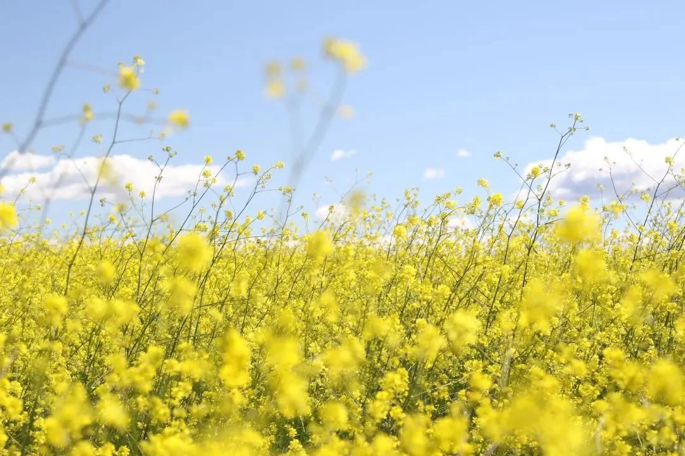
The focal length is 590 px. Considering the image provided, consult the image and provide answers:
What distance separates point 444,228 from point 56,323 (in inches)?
143

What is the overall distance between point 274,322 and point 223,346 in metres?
2.03

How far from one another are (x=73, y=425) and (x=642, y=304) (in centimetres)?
468

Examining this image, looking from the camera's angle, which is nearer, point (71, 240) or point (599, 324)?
point (599, 324)

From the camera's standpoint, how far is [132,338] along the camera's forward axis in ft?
15.2

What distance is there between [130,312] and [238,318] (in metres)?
1.49

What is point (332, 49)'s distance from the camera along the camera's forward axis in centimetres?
254

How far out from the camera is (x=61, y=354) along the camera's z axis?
4316mm

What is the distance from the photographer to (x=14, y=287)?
19.1 ft

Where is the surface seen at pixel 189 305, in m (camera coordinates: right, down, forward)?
(-0.95, 0.48, 3.66)

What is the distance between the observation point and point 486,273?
5.26m

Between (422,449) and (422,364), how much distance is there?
1.33m

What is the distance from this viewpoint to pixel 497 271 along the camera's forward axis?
473cm

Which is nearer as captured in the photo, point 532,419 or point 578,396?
point 532,419

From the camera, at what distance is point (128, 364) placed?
371 centimetres

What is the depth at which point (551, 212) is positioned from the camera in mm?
6875

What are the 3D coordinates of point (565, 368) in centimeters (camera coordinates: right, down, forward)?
(137, 87, 363)

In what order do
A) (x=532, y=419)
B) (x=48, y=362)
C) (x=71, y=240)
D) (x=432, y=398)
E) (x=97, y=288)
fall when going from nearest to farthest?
(x=532, y=419)
(x=48, y=362)
(x=432, y=398)
(x=97, y=288)
(x=71, y=240)

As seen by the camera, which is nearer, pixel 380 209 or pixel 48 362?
pixel 48 362

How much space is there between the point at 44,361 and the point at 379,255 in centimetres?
426

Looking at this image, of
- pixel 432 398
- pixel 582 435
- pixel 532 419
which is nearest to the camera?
pixel 532 419

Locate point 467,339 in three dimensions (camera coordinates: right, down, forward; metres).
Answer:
(0.79, 0.71, 3.71)

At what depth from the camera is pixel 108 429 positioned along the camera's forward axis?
3.88 meters
